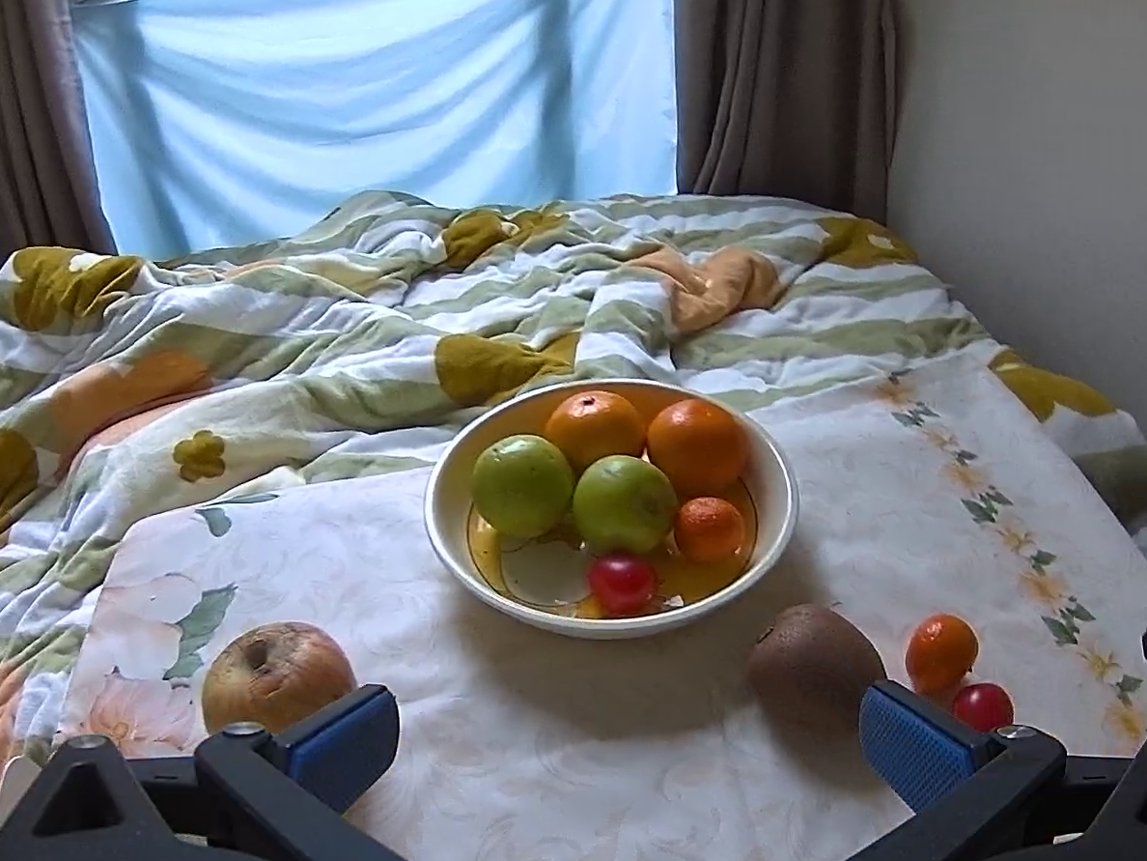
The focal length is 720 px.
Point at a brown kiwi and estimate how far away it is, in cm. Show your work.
Position in the image: (813, 664)
Endpoints: (781, 712), (848, 622)
Apparent size = √((848 − 781)² + (712 − 622)²) = 112 px
Real size ≈ 5.0 cm
Depth = focal length × real size ÷ apparent size = 720 × 5.0 ÷ 112 = 32.1 cm
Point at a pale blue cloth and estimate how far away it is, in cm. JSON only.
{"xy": [496, 67], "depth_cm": 127.4}
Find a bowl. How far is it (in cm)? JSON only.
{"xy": [770, 481], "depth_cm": 39.8}
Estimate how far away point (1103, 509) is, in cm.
39.7
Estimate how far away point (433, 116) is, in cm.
131.3
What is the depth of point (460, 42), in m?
1.219
